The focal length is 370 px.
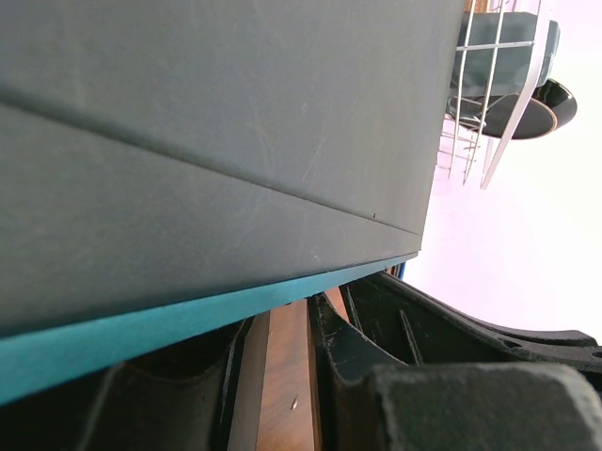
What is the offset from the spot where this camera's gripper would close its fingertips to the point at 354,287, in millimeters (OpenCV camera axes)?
(32, 6, 41)

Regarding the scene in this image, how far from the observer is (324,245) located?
119mm

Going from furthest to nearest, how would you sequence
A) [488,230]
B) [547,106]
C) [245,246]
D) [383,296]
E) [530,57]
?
[488,230] > [547,106] > [530,57] > [383,296] > [245,246]

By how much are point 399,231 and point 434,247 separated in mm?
565

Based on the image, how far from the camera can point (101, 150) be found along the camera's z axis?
0.151 ft

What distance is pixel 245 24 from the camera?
6.7 cm

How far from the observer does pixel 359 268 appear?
15.9 centimetres

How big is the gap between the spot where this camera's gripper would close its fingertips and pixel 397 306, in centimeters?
6.2

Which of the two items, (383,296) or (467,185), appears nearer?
(383,296)

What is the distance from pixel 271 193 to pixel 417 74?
153mm

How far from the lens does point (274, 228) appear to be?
0.088 m

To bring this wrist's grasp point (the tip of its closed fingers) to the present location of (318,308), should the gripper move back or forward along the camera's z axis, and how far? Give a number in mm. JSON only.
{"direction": "back", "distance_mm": 39}

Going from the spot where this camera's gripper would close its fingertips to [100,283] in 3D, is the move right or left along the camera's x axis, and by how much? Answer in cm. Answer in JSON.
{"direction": "left", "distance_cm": 1.9}

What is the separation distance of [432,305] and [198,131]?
14.7 cm

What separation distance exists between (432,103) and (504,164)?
21.98 inches

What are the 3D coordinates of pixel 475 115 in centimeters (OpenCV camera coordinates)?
(19.2, -12.9, 41.5)

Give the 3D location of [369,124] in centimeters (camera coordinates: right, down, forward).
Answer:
(2.3, -3.9, 13.9)

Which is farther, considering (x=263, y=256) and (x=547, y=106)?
(x=547, y=106)

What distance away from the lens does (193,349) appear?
77mm

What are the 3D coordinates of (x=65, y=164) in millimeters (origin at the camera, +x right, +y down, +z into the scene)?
(-28, -7, 43)

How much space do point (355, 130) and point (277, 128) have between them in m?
0.051

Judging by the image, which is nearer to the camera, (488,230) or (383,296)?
(383,296)

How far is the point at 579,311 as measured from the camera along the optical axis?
0.644 metres

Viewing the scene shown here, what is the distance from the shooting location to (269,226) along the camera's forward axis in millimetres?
86

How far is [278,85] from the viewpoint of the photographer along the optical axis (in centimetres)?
8.0

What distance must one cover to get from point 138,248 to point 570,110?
61.4 cm

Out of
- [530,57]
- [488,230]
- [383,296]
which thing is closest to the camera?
[383,296]
